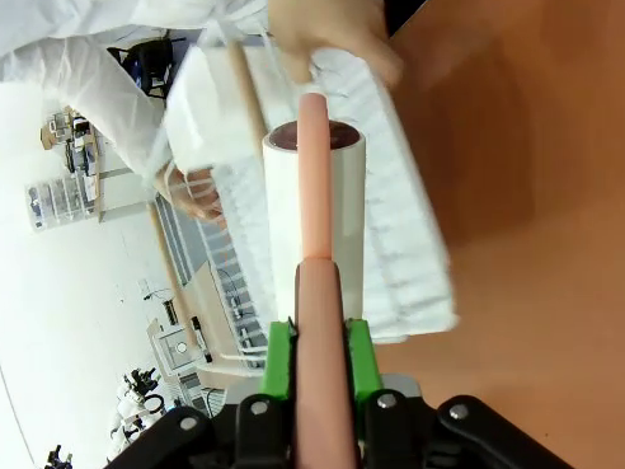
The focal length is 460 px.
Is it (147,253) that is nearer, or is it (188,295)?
(188,295)

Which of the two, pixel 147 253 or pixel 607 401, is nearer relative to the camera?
pixel 607 401

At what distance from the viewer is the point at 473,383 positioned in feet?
1.79

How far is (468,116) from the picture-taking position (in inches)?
18.41

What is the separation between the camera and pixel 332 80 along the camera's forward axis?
42.4 cm

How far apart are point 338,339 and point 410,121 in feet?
1.51

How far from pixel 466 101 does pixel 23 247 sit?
5.46m

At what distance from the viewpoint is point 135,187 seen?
4972mm

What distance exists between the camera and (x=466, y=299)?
1.738 ft

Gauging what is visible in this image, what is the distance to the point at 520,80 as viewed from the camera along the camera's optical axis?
0.40 meters

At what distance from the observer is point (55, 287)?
4.65 m

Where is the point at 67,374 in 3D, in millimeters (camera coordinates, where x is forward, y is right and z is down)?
(4421, -2700, 1523)

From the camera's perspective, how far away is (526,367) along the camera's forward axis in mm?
467

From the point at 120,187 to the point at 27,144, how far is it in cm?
161.7

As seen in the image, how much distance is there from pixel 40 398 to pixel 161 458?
534.6 cm

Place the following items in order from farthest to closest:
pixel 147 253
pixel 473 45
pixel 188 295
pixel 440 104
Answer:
pixel 147 253
pixel 188 295
pixel 440 104
pixel 473 45

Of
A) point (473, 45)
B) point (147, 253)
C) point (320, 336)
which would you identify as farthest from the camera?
point (147, 253)

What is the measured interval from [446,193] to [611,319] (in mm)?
239

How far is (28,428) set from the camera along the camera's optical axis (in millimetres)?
4028

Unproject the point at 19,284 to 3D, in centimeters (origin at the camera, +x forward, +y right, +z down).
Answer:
(448.3, -332.9, 55.3)

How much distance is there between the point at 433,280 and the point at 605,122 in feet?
0.68

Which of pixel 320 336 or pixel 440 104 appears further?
pixel 440 104

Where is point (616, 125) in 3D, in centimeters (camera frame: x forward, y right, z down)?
(32.5, 25.8, -9.4)
